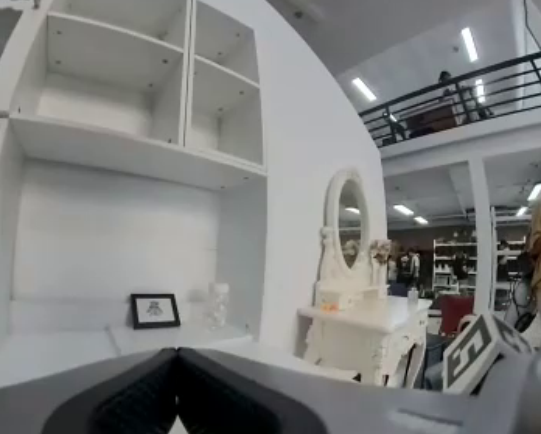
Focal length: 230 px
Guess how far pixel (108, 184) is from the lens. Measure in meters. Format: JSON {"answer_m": 0.591}
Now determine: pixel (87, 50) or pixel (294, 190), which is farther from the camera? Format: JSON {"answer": "pixel (294, 190)"}
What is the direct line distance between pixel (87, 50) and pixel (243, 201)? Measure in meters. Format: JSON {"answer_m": 0.675}
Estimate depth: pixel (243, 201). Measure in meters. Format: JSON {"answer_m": 0.799}
